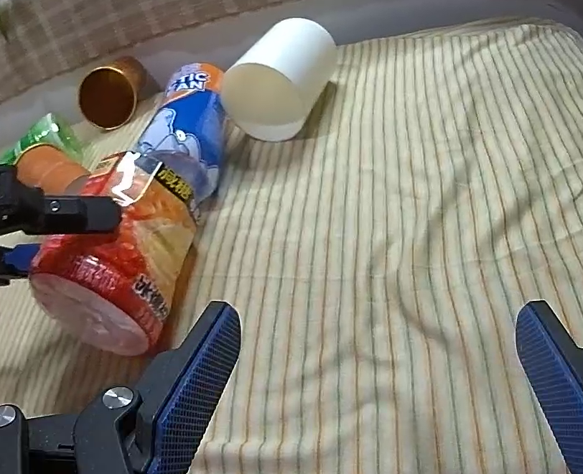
Of the point at (395, 317) and the point at (156, 85), the shallower in depth is the point at (395, 317).
Comparing the point at (158, 238) and the point at (361, 15), the more distant object is the point at (361, 15).
The Euclidean distance from the point at (158, 238) to the point at (156, 85) measures 326mm.
The depth of the point at (253, 332) is 239mm.
The camera is separated from the point at (136, 212) by 237mm.
From where the picture was taken, the point at (292, 253) is about 266mm away.
A straight line from the point at (136, 212) to the point at (395, 317) would be 149mm long.
